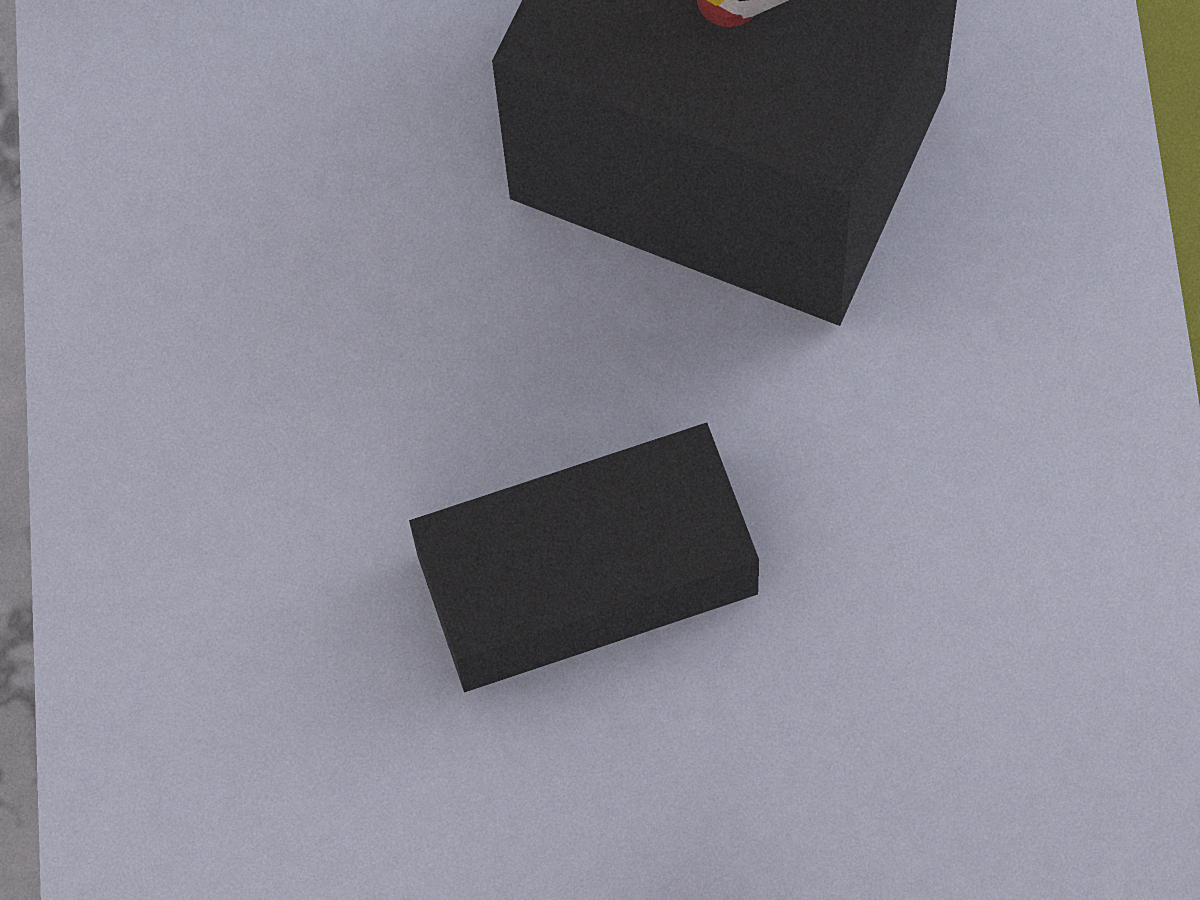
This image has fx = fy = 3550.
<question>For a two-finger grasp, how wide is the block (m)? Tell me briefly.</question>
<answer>Something like 0.045 meters.</answer>
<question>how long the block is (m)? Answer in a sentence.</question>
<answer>I'd guess 0.078 meters.</answer>
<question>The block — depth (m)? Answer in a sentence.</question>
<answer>That's 0.867 meters.</answer>
